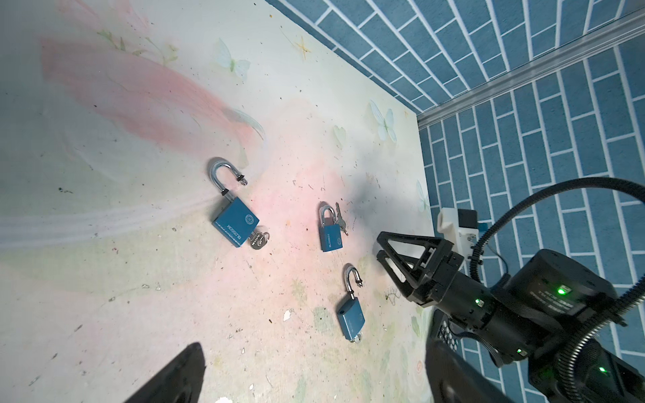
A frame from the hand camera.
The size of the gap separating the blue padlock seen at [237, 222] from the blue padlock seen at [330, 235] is 106 millimeters.
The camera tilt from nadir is 47 deg.
